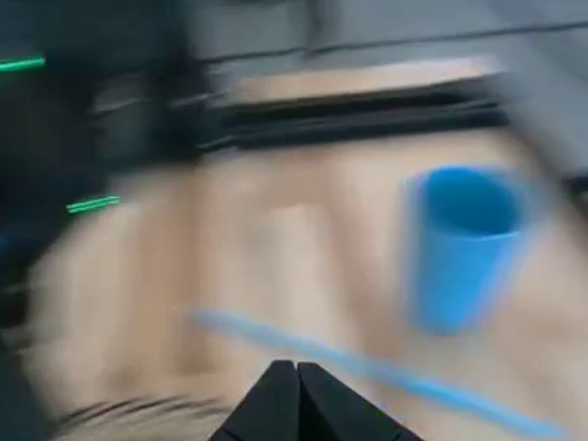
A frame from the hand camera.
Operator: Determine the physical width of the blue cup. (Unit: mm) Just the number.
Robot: 63
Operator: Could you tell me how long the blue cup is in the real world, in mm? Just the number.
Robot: 115
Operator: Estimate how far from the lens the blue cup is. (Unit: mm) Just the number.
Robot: 384
